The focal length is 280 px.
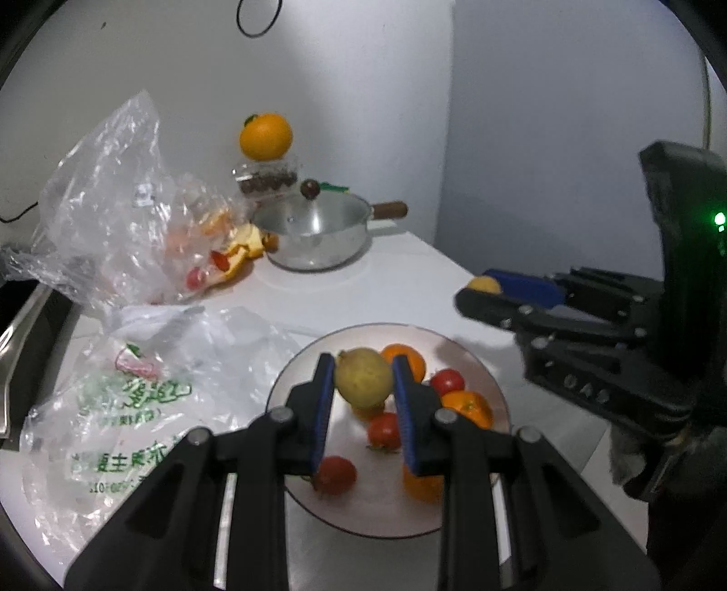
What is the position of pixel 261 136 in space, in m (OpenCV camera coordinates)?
(-0.165, -0.260, 0.386)

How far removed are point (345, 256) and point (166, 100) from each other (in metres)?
0.480

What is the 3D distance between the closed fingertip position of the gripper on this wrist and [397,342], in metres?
0.115

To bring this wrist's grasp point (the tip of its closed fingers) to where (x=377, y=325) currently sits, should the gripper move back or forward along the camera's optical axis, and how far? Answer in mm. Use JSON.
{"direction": "forward", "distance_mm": 111}

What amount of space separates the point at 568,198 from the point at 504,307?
0.365 m

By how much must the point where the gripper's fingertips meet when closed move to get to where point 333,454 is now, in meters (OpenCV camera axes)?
(-0.019, 0.078, 0.041)

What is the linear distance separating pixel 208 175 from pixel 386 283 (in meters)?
0.435

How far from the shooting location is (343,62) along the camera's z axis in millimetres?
462

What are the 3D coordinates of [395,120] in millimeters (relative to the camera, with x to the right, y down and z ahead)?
(89, -444, 609)

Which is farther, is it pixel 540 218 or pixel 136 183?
pixel 540 218

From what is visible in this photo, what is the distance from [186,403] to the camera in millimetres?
198

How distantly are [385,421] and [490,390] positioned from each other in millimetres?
87

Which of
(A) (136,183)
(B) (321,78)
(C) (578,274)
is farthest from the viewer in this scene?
(B) (321,78)

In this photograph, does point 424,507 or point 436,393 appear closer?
point 436,393

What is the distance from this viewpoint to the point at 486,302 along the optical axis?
0.135 meters

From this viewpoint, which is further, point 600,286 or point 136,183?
point 136,183

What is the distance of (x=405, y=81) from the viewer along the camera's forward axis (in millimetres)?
552

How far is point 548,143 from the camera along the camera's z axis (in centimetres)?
32.0

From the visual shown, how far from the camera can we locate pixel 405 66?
1.719 feet

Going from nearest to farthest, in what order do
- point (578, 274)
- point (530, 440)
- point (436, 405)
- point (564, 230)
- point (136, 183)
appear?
1. point (530, 440)
2. point (436, 405)
3. point (578, 274)
4. point (136, 183)
5. point (564, 230)

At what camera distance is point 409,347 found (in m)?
0.217

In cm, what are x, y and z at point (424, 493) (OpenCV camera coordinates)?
(3.6, 11.5, 12.8)

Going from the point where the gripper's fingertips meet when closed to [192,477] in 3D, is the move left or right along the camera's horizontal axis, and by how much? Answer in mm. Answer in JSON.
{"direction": "left", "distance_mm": 40}

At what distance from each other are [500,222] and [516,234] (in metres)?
0.040

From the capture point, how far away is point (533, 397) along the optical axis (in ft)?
0.684

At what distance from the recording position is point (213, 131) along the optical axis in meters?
0.428

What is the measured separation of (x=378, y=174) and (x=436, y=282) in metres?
0.444
